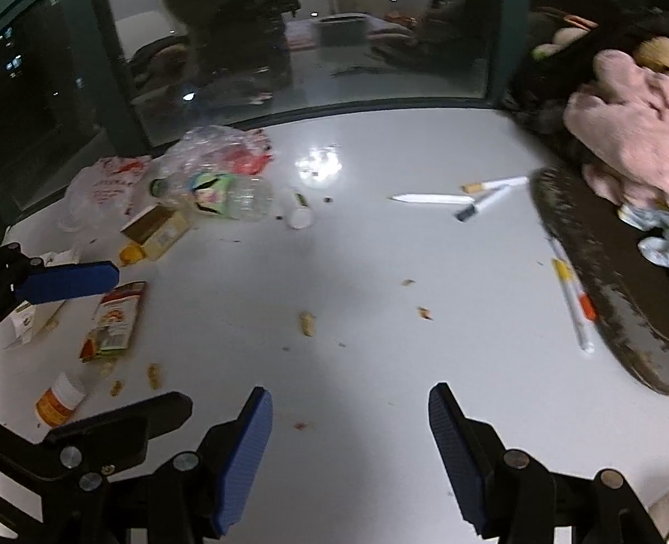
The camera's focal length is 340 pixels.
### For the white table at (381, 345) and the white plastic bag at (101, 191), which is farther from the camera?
the white plastic bag

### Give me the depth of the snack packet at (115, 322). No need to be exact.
36 centimeters

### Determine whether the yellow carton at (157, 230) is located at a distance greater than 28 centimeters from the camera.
yes

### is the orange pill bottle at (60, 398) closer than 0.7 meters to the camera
yes

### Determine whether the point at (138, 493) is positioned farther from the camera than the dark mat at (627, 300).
no

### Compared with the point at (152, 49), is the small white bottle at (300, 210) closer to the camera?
yes

